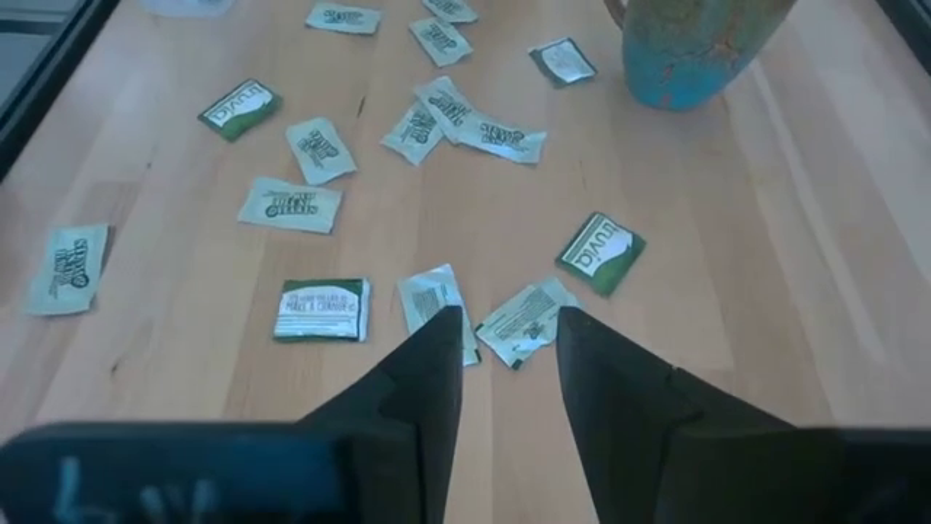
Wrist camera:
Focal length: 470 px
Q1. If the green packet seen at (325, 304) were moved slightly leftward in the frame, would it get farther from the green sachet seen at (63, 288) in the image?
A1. no

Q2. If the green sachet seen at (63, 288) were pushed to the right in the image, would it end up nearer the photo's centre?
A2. yes

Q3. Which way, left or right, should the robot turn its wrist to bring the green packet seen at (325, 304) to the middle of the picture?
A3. left

